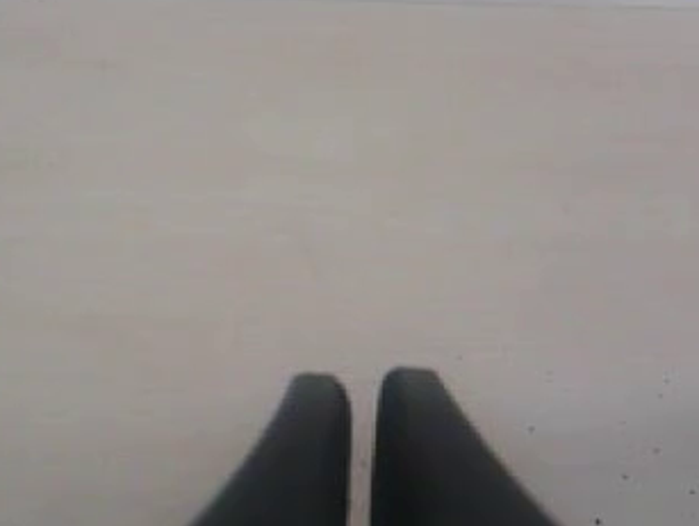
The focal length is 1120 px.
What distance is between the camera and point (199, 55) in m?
0.64

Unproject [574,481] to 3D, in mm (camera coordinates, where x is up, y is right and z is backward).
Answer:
(-75, 77, -389)

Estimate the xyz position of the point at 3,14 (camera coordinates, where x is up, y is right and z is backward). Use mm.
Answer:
(147, -205, -664)

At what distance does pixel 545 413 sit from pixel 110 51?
1.150 feet

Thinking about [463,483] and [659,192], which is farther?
[659,192]

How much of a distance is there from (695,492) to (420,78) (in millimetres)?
313

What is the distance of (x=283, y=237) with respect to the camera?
19.48 inches

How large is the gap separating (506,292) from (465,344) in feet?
0.13

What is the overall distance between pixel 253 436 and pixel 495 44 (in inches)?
14.09

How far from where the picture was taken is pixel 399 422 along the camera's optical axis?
107 millimetres

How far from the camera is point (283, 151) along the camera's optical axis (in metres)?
0.56

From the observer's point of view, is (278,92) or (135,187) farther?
(278,92)

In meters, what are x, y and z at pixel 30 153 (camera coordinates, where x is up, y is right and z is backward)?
(0.053, -0.153, -0.541)

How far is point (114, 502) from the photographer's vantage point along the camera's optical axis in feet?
1.22

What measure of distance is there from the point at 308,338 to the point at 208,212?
0.317 feet

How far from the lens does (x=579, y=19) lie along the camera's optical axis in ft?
2.34

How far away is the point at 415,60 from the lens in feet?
2.13

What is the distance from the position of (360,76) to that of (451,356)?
0.24 meters

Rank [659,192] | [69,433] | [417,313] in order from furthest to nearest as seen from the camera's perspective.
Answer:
[659,192]
[417,313]
[69,433]

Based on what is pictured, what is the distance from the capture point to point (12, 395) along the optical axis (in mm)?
410

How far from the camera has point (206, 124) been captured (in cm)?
57.5

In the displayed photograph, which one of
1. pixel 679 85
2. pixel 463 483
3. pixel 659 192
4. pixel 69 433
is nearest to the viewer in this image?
pixel 463 483

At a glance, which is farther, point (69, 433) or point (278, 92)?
point (278, 92)
